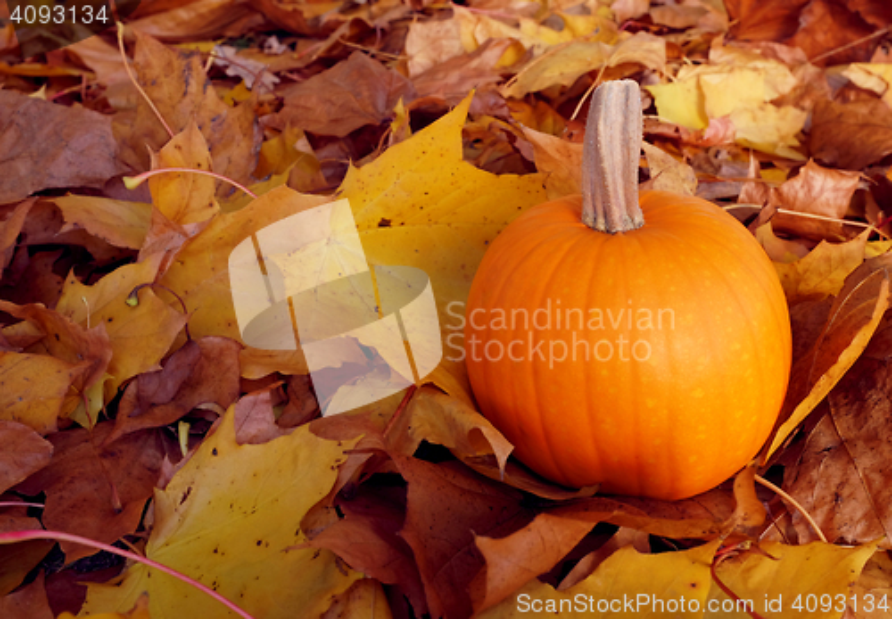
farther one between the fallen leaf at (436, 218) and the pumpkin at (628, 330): The fallen leaf
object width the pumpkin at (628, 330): 6 inches
